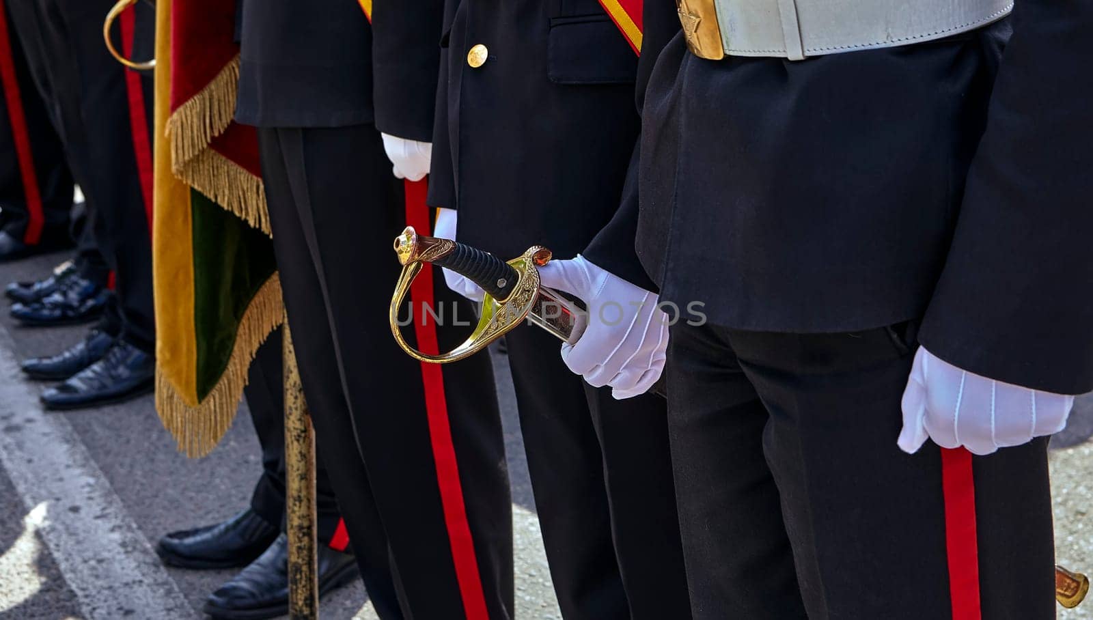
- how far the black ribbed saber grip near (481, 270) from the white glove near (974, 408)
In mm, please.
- Estimated: 457 mm.
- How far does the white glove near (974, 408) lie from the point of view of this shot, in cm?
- It's 139.9 cm away.
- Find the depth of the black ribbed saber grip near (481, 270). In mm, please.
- About 1624 mm from the camera.
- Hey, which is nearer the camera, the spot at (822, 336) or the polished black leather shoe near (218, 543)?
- Pretty sure it's the spot at (822, 336).
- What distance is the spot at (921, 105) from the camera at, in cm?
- Roughly 141.7 cm from the viewpoint.
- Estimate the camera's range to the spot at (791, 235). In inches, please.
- 57.0 in, roughly.
